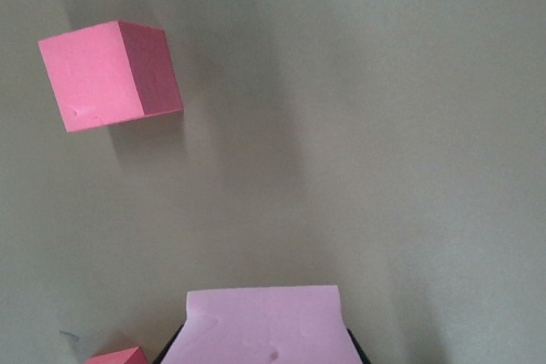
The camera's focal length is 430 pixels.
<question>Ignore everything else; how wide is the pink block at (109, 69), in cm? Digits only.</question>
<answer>8.0</answer>
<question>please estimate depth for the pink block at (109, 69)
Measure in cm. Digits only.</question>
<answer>26.6</answer>
